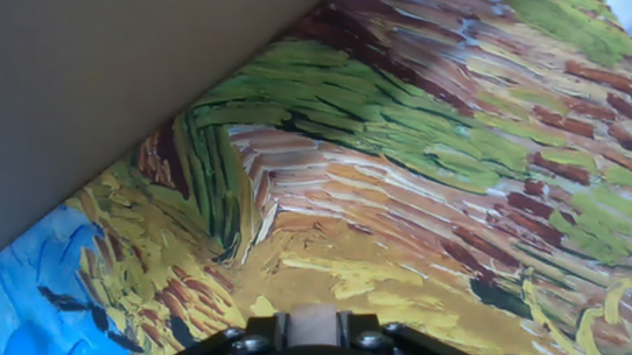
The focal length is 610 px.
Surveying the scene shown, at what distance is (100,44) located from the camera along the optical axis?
1.171 feet

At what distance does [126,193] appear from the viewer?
464mm

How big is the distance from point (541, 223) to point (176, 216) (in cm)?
27.4

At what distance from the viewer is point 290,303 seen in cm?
47.5

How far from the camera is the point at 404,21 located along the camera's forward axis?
445mm

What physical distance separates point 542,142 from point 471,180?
0.194 ft

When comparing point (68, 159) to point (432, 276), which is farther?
point (432, 276)

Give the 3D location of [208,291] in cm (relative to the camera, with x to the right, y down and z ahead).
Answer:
(-8.2, 8.7, 47.6)

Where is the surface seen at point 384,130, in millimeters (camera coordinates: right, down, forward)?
(51, -35, 458)

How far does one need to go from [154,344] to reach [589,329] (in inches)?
13.06

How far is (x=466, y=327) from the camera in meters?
0.47

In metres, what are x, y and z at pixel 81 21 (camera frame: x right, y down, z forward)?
(-0.128, -0.085, 0.335)

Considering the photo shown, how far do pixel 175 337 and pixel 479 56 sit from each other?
313 millimetres

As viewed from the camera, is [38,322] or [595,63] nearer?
[595,63]

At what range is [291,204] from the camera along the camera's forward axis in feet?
1.53

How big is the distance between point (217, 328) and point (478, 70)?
0.909 ft

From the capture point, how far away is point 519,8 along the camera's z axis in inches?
17.47

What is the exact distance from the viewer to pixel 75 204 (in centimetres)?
46.6

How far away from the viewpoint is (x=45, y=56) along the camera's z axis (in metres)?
0.34

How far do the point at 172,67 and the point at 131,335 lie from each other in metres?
0.21
